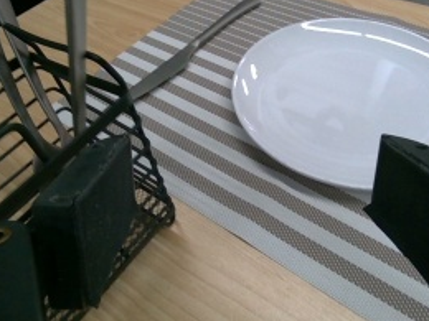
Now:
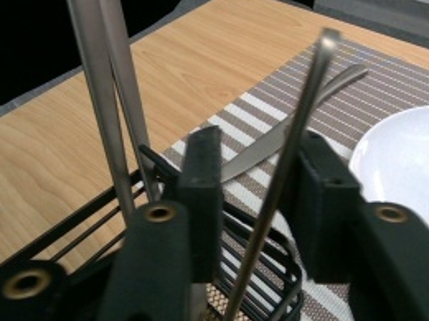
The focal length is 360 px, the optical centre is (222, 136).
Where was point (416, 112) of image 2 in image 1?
[293, 27]
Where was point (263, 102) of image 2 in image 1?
[167, 37]
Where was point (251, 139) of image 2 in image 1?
[154, 66]
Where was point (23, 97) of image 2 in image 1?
out of view
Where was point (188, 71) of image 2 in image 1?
[100, 19]
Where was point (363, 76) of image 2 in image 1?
[257, 7]
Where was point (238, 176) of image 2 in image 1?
[143, 96]
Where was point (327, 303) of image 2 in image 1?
[215, 178]
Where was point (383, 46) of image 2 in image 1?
out of view
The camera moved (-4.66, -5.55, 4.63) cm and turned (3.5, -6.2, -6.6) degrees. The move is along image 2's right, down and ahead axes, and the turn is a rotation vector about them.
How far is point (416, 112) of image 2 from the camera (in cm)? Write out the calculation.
Same point in image 1: (293, 27)
Lens distortion: small
Without the rotation = (293, 27) rotated by (-3.5, 6.2, 6.6) degrees = (344, 59)
Shift in x = 344 - 416 = -72 px
Pixels from centre = 344 - 222 = 122 px
Depth = (focal length × move right - pixels from centre × move ahead) / shift = (360 × (-4.66) - 122 × 4.63) / (-72) = (-1677.6 - 564.86) / (-72) = -2242.46 / (-72) = 31.1 cm
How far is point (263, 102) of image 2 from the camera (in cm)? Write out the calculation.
Same point in image 1: (167, 37)
Lens distortion: small
Without the rotation = (167, 37) rotated by (-3.5, 6.2, 6.6) degrees = (217, 58)
Shift in x = 217 - 263 = -46 px
Pixels from centre = 217 - 222 = -5 px
Depth = (focal length × move right - pixels from centre × move ahead) / shift = (360 × (-4.66) - (-5) × 4.63) / (-46) = (-1677.6 - (-23.15)) / (-46) = -1654.45 / (-46) = 36.0 cm
